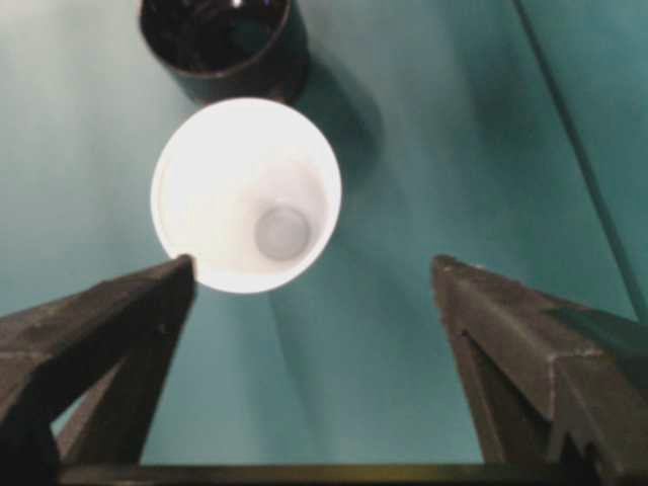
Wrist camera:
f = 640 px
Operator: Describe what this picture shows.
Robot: Looking down past two dark gripper fingers, the picture shows a round white container and a black cylindrical object on a teal surface.
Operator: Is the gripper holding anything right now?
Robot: No, the gripper's jaws are open and it isn't holding anything.
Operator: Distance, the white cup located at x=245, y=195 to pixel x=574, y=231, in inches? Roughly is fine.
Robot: 6
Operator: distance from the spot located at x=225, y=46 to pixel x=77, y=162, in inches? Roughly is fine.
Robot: 4
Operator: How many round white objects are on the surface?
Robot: There is one round white object.
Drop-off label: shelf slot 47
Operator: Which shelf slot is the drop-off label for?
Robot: The drop-off label is for shelf slot 47.
